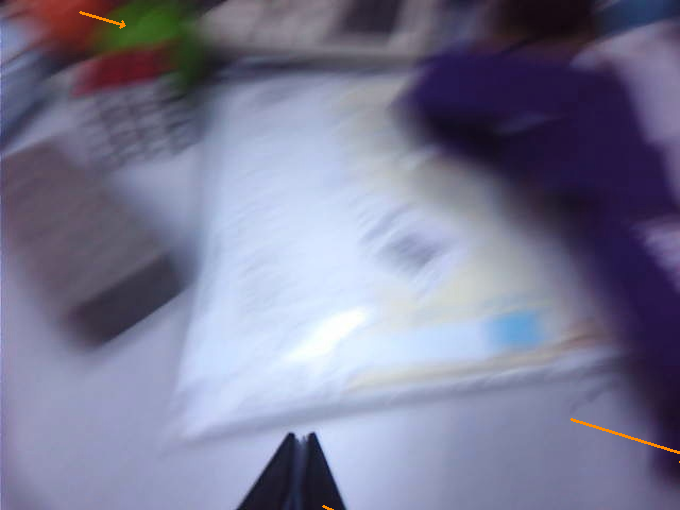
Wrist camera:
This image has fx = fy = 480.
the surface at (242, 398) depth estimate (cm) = 22.5
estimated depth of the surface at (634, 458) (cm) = 20.0
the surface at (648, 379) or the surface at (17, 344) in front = surface at (648, 379)
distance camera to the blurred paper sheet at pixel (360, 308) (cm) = 25.3
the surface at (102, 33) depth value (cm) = 40.4
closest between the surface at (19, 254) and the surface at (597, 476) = surface at (597, 476)
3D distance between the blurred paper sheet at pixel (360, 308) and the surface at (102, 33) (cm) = 33.5
